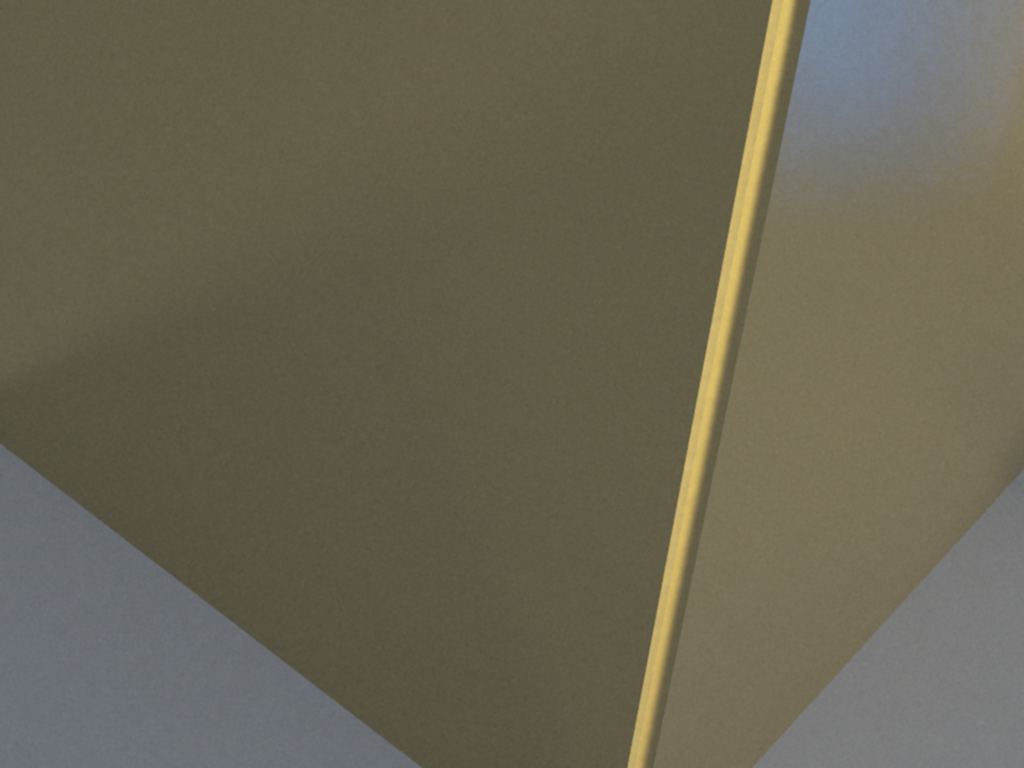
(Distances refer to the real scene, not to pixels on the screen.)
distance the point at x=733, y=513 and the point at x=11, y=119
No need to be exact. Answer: 215 millimeters
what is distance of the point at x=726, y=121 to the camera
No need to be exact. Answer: 360 millimeters
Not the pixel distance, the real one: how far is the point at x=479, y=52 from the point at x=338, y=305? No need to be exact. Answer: 99 millimeters
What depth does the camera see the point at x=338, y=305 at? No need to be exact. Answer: 475 millimeters
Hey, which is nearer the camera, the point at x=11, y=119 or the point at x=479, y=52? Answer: The point at x=479, y=52
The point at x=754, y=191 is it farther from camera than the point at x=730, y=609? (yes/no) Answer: No
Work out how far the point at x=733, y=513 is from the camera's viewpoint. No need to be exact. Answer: 447 millimeters
